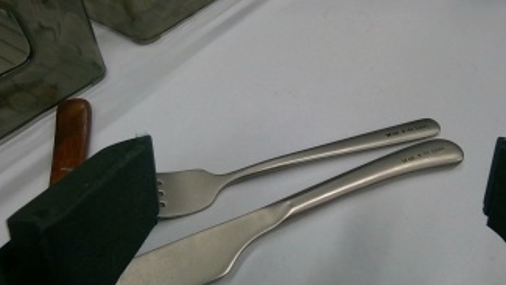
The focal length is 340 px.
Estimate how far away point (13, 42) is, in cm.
21.1
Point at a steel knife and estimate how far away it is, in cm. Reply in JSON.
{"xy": [288, 212], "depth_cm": 15.4}
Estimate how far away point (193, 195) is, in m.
0.157
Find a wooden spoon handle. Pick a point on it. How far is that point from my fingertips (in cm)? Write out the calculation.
Where the fingertips would meet: pixel (319, 148), depth ≈ 11.4 cm
Wooden spoon handle: pixel (69, 133), depth ≈ 16.7 cm
Forward = object depth - fingertip depth = 16.7 - 11.4 = 5.3 cm
Right of the fingertips ≈ -12.0 cm
Down from the fingertips ≈ -0.4 cm
Distance = √(forward² + right² + down²) = √(5.3² + (-12.0)² + (-0.4)²) = 13.1 cm
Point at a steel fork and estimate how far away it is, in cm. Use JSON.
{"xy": [296, 162], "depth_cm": 17.4}
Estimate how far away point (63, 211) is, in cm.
5.7
